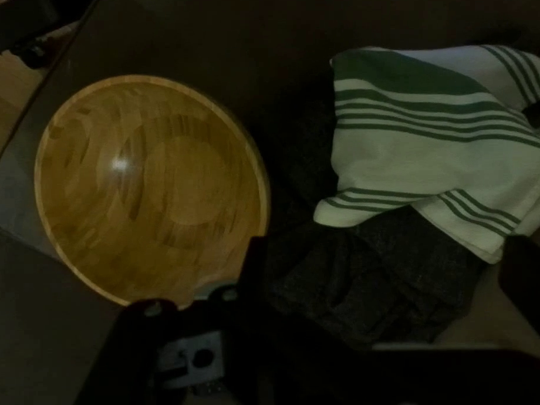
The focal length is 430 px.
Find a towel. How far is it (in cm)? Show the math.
Location: (439, 150)
Edge pixels: (448, 235), (471, 46)
Apparent size = √((471 - 448)² + (235 - 46)²) = 190 px
Actual size ≈ 25.7 cm
Depth = focal length × actual size / apparent size = 430 × 25.7 / 190 = 58.2 cm
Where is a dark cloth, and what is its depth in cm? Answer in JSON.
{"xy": [377, 277], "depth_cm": 55.7}
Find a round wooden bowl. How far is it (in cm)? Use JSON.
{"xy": [153, 188], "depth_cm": 61.8}
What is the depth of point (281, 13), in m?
0.580
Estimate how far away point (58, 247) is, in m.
0.525
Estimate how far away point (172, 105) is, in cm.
54.6
